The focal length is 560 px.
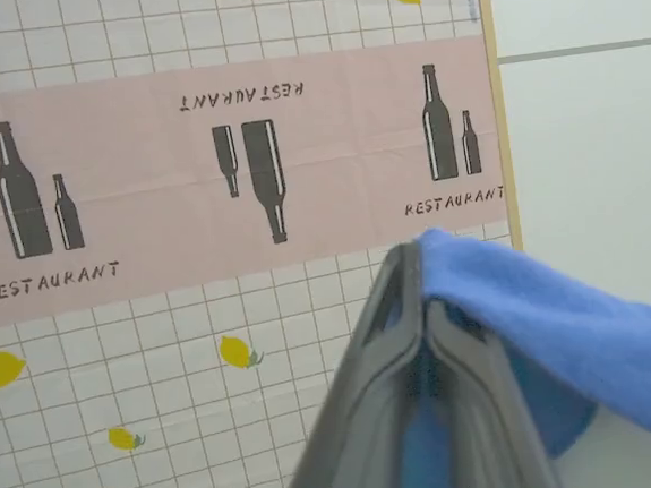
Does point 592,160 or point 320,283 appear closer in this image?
point 320,283

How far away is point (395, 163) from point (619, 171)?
22.05 inches

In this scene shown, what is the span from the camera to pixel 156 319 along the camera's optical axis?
2.693 feet

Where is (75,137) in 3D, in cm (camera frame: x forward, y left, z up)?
(76.6, 32.4, 14.0)

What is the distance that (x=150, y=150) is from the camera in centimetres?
78.3

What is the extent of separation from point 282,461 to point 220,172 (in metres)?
0.45

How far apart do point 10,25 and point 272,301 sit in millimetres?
490

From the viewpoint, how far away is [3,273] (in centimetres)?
78.2

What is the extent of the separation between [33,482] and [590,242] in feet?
3.41

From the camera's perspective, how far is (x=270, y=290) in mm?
837

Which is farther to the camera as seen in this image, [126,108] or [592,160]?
[592,160]

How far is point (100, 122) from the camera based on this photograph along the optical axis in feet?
2.52

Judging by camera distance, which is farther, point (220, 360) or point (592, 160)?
point (592, 160)

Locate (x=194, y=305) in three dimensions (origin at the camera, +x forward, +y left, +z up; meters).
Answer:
(0.825, 0.184, -0.086)

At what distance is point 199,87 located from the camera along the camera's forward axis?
0.78m

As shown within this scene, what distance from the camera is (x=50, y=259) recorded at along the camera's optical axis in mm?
787

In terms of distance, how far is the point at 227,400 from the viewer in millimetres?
854

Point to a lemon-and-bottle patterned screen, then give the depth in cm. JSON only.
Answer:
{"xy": [20, 172], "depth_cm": 76.4}
